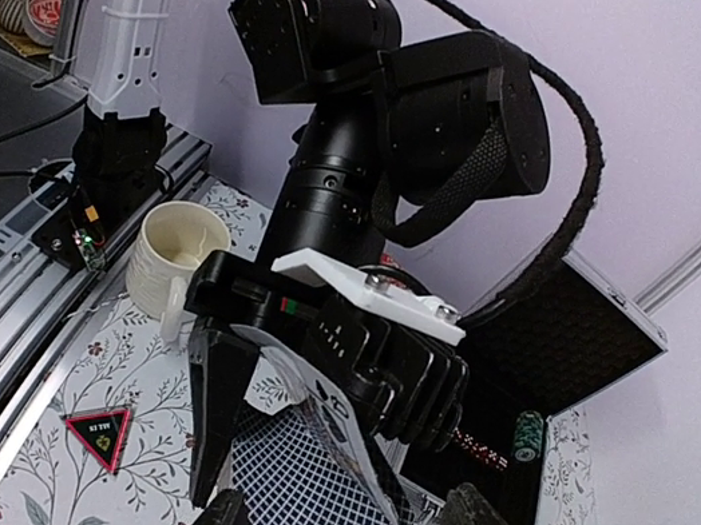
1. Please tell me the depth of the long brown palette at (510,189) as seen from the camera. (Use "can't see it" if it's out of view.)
can't see it
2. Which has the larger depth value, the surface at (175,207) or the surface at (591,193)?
The surface at (175,207).
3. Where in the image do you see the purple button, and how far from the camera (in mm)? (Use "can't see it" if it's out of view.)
can't see it
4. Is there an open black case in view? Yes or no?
Yes.
